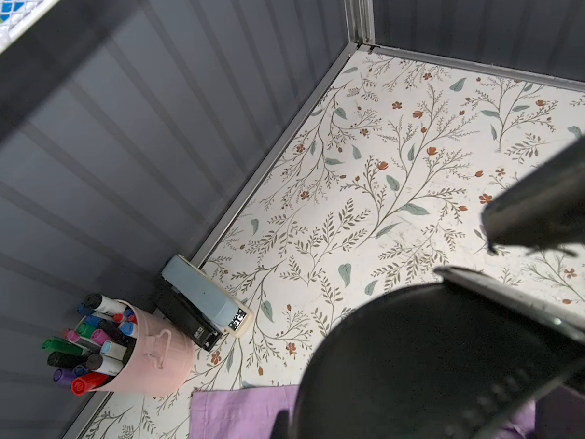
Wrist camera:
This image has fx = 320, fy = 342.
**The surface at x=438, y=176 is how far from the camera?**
About 0.470 m from the camera.

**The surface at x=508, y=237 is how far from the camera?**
About 0.080 m from the camera.

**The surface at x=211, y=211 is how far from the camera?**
About 0.550 m from the camera.

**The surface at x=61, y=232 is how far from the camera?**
About 0.375 m from the camera.

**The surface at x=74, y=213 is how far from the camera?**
About 0.380 m from the camera.

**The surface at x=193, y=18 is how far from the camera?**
About 0.418 m from the camera.

